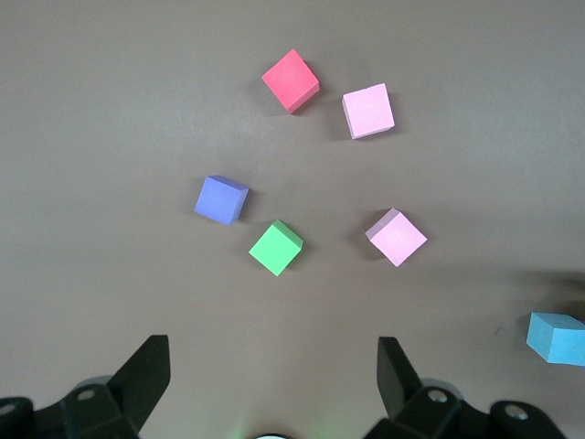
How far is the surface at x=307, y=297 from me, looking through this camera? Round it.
About 63 cm from the camera.
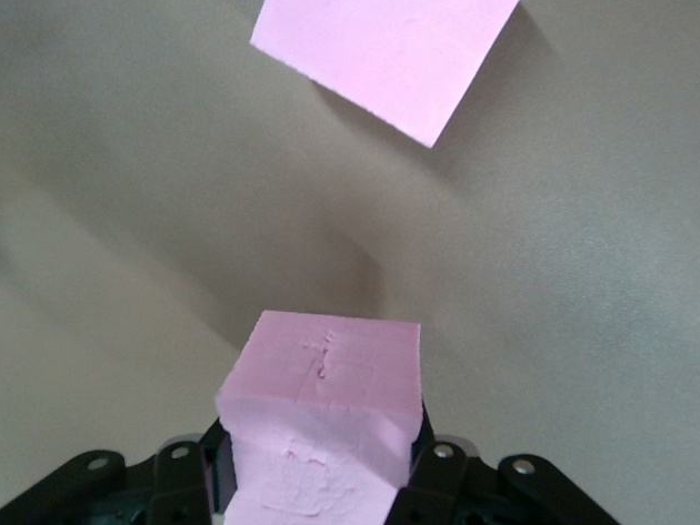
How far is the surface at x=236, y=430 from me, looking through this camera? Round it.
About 13 cm from the camera.
